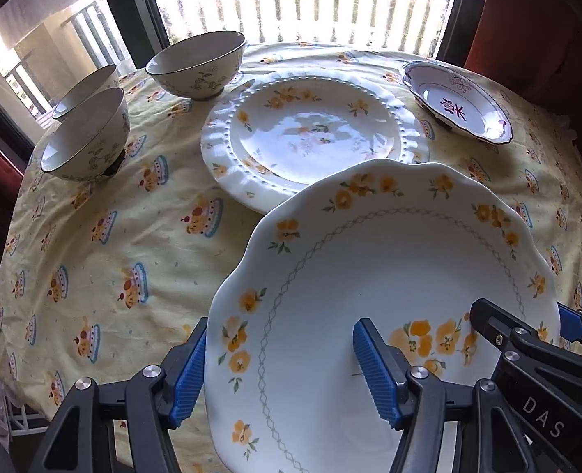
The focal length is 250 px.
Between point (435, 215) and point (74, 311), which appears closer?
point (435, 215)

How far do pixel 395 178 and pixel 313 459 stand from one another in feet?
0.52

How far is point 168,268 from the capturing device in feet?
0.62

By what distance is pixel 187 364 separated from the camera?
79 mm

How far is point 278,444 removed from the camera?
0.301 ft

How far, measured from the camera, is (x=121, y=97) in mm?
199

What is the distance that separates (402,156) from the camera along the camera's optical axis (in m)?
0.19

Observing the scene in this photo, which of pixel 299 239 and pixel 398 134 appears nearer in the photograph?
pixel 299 239

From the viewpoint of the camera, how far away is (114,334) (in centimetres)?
16.7

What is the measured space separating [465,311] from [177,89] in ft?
1.11

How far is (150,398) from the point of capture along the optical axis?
0.182ft

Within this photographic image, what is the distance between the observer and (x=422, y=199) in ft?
0.44

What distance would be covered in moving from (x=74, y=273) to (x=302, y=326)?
9.51 inches

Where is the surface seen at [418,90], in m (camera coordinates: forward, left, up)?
(0.276, -0.176, 0.205)

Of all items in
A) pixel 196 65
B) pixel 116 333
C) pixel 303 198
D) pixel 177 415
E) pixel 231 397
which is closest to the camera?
pixel 177 415

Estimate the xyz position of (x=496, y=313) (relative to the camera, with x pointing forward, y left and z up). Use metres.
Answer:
(0.102, -0.116, -0.040)

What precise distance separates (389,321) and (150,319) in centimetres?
17.6
